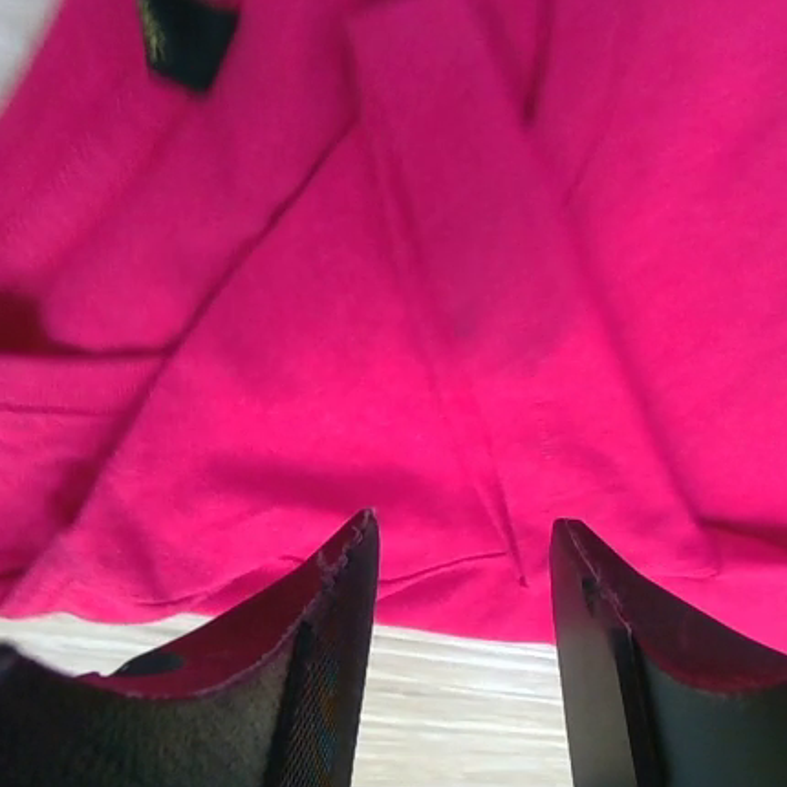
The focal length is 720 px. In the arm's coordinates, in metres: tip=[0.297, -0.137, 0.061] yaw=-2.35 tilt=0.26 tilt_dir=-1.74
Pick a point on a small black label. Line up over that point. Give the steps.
Small black label: pixel (187, 33)
Spot straight below the gripper: (429, 387)
Gap right in the image ≈ -0.039 m
Gap up in the image ≈ 0.084 m
Image right, in the arm's axes = (cos(yaw), sin(yaw)) = (cos(-2.35), sin(-2.35)) = (-0.703, -0.711)
Image up, in the arm's axes = (-sin(yaw), cos(yaw)) = (0.711, -0.703)
Move = gap right × image right + gap up × image up = -0.039 × (-0.703, -0.711) + 0.084 × (0.711, -0.703) = (0.087, -0.031) m
New position = tip + move = (0.297, -0.137) + (0.087, -0.031) = (0.384, -0.168) m
Distance to move = √(0.087² + (-0.031)²) = 0.092 m
Lined up to begin with (within 0.02 m)? 0.092 ≥ 0.02, so no
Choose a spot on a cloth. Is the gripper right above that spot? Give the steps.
Cloth: pixel (692, 279)
Spot straight below the gripper: (429, 387)
Gap right in the image ≈ 0.067 m
Gap up in the image ≈ 0.023 m
Image right, in the arm's axes = (cos(yaw), sin(yaw)) = (cos(-2.35), sin(-2.35)) = (-0.703, -0.711)
Image up, in the arm's axes = (-sin(yaw), cos(yaw)) = (0.711, -0.703)
Move = gap right × image right + gap up × image up = 0.067 × (-0.703, -0.711) + 0.023 × (0.711, -0.703) = (-0.031, -0.064) m
New position = tip + move = (0.297, -0.137) + (-0.031, -0.064) = (0.266, -0.201) m
Distance to move = √((-0.031)² + (-0.064)²) = 0.071 m
Lined up (within 0.02 m)? 0.071 ≥ 0.02, so no
